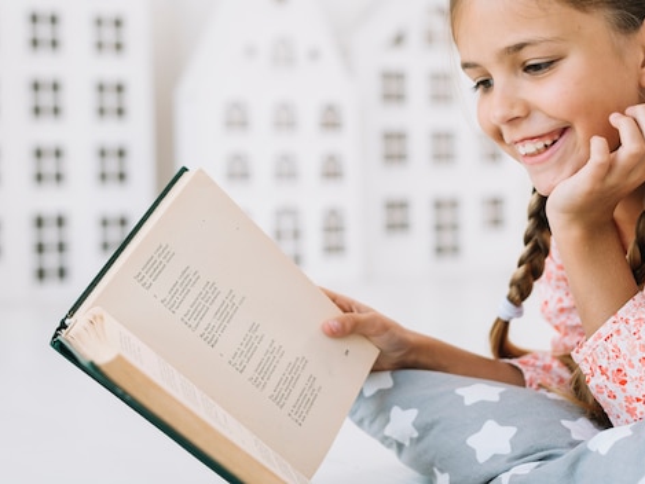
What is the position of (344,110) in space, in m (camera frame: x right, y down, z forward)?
(0.06, -0.38, 2.94)

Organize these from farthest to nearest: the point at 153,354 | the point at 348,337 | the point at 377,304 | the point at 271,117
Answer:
1. the point at 271,117
2. the point at 377,304
3. the point at 348,337
4. the point at 153,354

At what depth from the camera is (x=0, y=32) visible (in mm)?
2676

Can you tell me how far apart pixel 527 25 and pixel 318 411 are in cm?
38

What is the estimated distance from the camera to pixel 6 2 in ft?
8.79

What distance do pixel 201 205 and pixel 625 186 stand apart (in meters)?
0.36

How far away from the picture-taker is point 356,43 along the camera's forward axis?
302 cm

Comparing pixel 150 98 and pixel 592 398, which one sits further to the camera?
pixel 150 98

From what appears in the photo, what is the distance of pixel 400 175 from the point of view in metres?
3.08

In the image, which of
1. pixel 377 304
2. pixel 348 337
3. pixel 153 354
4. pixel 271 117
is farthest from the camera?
pixel 271 117

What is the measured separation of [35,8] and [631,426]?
2297mm

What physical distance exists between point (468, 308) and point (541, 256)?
1246mm

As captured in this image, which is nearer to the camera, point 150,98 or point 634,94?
point 634,94

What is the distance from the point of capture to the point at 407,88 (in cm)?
306

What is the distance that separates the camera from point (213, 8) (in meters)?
2.88

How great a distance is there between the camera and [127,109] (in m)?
2.74

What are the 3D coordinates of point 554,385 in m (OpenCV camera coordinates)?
(0.25, 0.16, 1.10)

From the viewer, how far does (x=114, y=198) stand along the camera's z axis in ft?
9.08

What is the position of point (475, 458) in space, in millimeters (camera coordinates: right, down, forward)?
(137, 195, 911)

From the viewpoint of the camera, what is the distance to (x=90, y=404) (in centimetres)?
137

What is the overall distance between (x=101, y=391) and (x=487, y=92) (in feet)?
2.60

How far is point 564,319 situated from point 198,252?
46 centimetres
